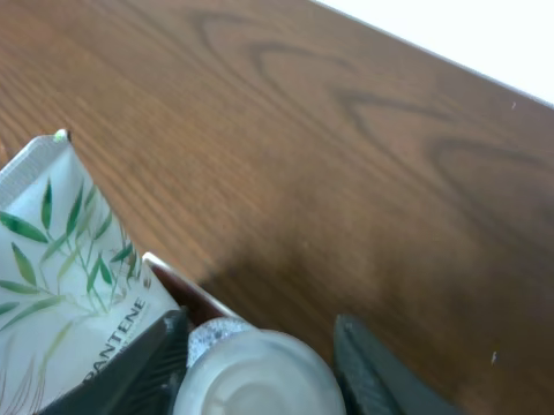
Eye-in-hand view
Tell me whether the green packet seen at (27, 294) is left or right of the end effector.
left
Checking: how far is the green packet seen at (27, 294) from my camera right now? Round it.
4 in
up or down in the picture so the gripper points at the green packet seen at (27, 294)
up
